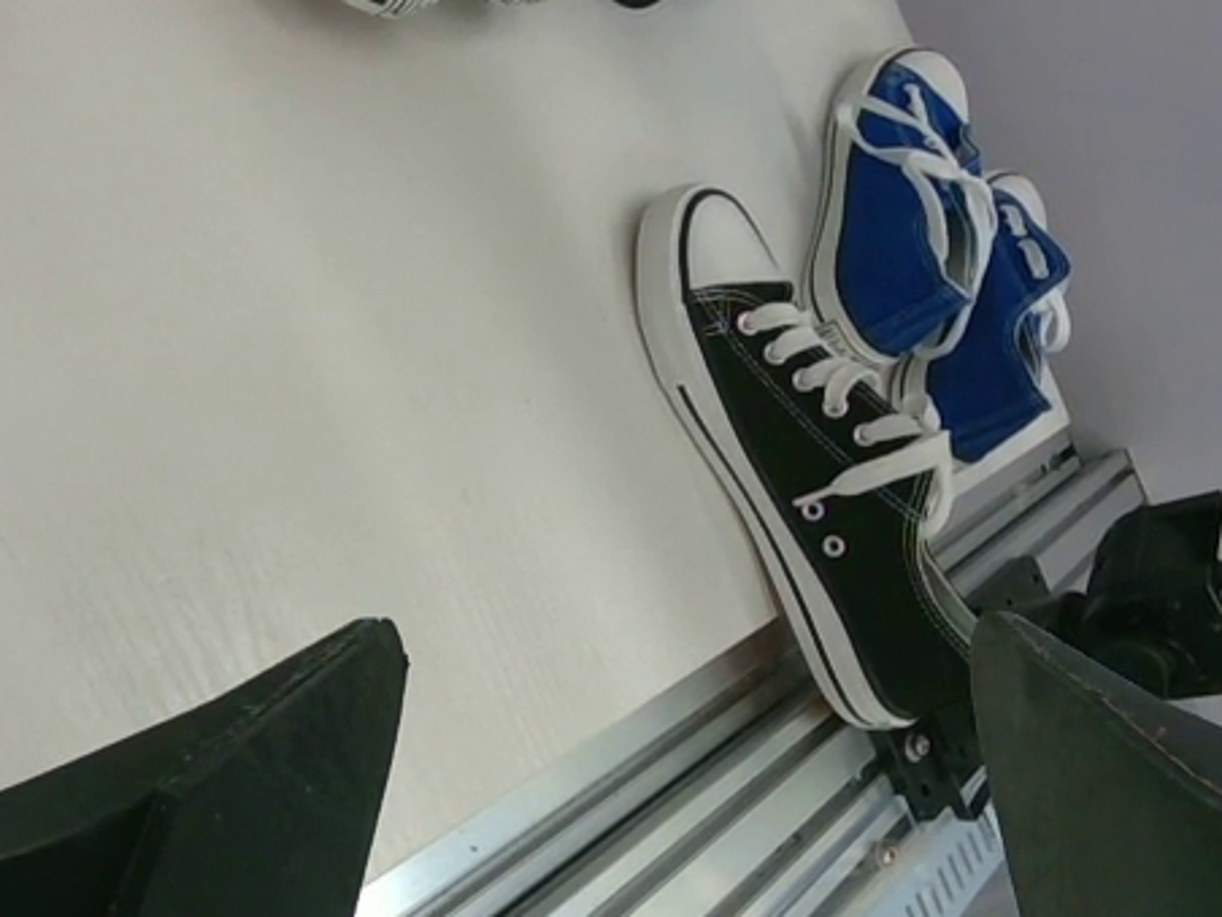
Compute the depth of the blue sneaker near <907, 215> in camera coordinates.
Approximately 52.9 cm
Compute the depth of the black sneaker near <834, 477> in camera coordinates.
Approximately 43.3 cm
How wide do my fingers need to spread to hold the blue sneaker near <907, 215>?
Approximately 9.1 cm
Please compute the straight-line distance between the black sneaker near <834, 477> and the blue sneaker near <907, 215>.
Approximately 17.3 cm
